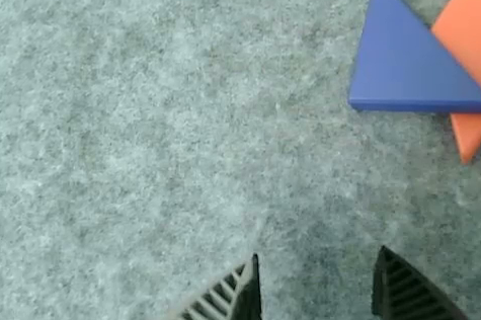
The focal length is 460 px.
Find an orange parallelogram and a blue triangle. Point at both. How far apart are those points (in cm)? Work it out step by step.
Orange parallelogram: at (475, 27), depth ≈ 15.4 cm
Blue triangle: at (405, 73), depth ≈ 15.2 cm
Difference in the image plane ≈ 2.8 cm
Depth difference = 15.4 - 15.2 = 0.2 cm
Straight-line distance = sqrt(difference in the image plane^2 + depth difference^2) = sqrt(2.8^2 + 0.2^2) = 2.8 cm
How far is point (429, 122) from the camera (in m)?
0.155
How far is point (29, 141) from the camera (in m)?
0.176
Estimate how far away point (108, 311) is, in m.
0.160
